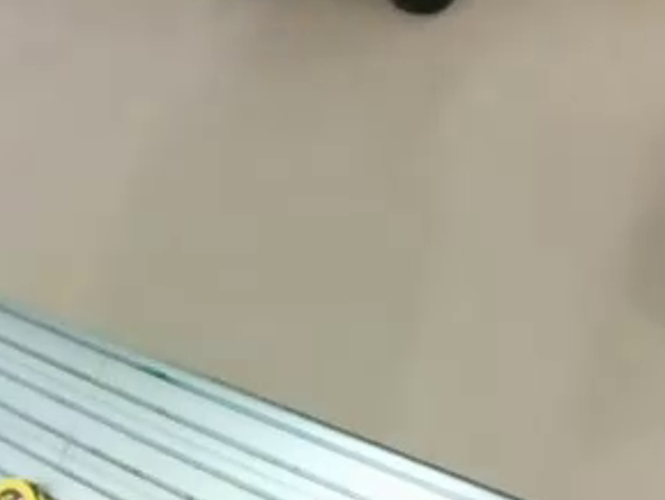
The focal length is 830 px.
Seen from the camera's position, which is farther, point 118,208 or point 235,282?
point 118,208

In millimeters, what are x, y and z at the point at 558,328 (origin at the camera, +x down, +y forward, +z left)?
(49, 536, -149)

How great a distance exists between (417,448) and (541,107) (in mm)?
255

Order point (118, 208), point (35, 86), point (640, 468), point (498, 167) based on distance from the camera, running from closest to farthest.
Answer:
point (640, 468)
point (498, 167)
point (118, 208)
point (35, 86)

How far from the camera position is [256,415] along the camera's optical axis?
0.71 m

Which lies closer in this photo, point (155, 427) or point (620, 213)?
point (620, 213)

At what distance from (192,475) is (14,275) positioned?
0.764 feet

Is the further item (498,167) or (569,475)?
(498,167)

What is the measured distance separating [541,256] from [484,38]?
17.7 cm

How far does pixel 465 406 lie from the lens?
535mm

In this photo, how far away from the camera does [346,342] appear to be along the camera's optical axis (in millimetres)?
570

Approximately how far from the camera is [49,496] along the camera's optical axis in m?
0.74

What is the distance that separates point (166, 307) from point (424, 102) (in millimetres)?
244

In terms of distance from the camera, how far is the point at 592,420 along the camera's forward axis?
511 millimetres

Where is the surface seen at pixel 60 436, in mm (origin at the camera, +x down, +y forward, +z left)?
(176, 754, 258)

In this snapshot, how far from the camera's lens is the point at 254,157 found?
63.4 centimetres

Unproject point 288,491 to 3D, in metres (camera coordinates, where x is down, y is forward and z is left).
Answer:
(0.202, 0.681, 0.035)

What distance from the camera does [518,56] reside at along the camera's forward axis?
60.3 centimetres

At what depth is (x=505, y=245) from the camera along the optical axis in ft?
1.85

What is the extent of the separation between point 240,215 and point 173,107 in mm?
119

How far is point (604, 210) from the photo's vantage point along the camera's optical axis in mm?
552

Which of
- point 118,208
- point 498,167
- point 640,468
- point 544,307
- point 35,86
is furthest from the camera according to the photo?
point 35,86

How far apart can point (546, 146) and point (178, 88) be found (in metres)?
0.30
